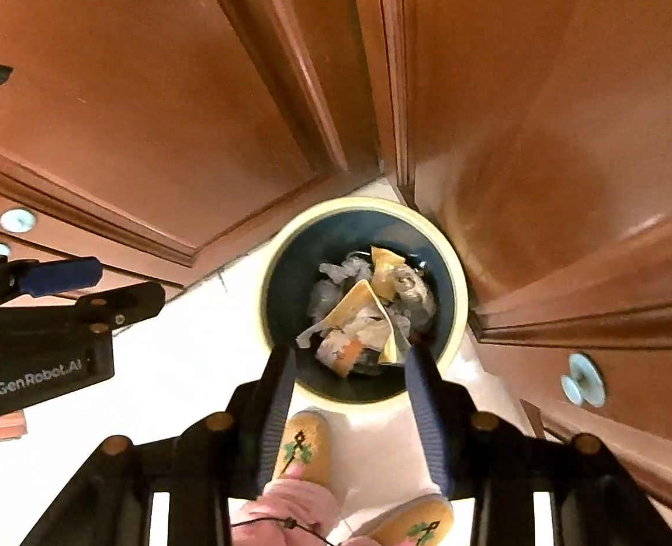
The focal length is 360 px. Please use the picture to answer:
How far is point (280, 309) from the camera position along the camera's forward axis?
462 mm

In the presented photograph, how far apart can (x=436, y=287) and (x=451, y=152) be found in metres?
0.24

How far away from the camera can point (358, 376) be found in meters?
0.50

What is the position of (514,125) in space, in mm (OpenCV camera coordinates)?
(84, -69, 143)

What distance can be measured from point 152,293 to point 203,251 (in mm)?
403

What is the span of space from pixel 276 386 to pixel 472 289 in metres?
0.33

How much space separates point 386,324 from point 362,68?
0.34 meters

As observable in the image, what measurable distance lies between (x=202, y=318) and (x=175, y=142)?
0.44m

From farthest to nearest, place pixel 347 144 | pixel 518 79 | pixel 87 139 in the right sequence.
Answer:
1. pixel 347 144
2. pixel 87 139
3. pixel 518 79

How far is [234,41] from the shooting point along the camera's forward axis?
0.760ft

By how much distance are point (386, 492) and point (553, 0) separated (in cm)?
69.5

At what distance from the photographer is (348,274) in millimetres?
532

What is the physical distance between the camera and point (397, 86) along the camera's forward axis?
270mm

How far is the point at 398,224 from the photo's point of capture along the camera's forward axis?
1.403 feet

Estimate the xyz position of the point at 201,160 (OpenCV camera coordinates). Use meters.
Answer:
(-0.146, -0.119, 0.351)

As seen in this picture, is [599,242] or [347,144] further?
[347,144]

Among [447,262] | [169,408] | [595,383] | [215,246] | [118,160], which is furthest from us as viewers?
[169,408]

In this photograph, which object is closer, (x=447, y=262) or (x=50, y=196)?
(x=50, y=196)

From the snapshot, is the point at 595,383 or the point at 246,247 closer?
the point at 595,383

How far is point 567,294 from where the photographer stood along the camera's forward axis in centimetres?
16.9

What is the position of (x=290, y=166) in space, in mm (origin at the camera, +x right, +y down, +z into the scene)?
(-60, -138, 449)

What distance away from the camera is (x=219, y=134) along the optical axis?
12.94 inches

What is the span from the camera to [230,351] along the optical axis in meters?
0.66
